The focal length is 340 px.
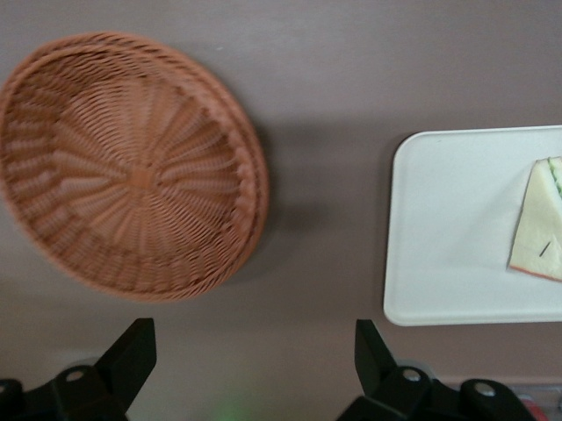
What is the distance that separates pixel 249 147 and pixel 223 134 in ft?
0.165

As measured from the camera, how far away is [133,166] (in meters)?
0.391

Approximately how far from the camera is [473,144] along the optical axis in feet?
1.244

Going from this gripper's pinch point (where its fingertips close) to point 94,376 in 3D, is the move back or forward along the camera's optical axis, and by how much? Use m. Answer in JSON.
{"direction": "back", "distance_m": 0.059}

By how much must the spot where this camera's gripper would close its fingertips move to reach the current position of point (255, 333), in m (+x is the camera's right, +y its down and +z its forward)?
(-0.028, 0.122, 0.335)

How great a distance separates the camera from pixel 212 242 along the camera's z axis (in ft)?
1.358

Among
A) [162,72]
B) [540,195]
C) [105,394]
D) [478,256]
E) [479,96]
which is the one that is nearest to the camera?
[105,394]

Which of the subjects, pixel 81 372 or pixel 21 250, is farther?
pixel 21 250

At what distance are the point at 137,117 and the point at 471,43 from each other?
1.167 ft

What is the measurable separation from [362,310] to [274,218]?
18.5cm

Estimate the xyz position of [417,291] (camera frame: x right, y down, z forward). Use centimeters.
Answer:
(18.1, 10.3, 45.8)

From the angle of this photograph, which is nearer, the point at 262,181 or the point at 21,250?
the point at 262,181

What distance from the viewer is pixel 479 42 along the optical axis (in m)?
0.341

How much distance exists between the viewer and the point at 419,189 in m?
0.402

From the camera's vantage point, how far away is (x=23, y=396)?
0.101 metres

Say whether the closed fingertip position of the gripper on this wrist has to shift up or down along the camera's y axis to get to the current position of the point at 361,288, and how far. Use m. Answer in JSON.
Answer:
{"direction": "down", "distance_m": 0.048}

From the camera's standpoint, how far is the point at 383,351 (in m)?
0.118

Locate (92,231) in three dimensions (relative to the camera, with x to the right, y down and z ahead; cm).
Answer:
(-23.9, 2.1, 42.5)

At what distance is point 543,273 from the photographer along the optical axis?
44.0 cm

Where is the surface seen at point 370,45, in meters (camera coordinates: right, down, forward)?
(0.088, -0.173, 0.345)

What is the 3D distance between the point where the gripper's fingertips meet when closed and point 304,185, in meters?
0.260

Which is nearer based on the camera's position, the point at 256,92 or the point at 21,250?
the point at 256,92

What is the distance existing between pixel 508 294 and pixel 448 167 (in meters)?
0.208

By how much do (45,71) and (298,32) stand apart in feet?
0.812

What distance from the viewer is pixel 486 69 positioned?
350mm

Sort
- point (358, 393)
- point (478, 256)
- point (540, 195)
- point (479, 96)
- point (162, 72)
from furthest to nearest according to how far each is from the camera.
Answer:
point (358, 393), point (478, 256), point (540, 195), point (479, 96), point (162, 72)

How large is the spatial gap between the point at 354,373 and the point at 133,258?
0.366 m
